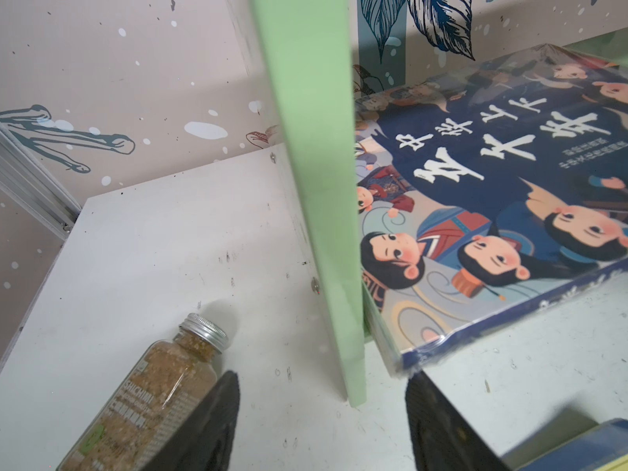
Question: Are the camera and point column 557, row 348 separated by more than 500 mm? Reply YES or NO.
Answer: NO.

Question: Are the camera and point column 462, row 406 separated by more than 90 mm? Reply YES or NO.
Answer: YES.

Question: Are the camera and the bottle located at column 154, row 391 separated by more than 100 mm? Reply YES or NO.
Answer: YES.

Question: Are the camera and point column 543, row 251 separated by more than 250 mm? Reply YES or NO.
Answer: NO.

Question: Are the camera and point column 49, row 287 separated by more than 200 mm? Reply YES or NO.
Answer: YES.

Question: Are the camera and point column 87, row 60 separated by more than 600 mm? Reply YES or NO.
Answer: NO.

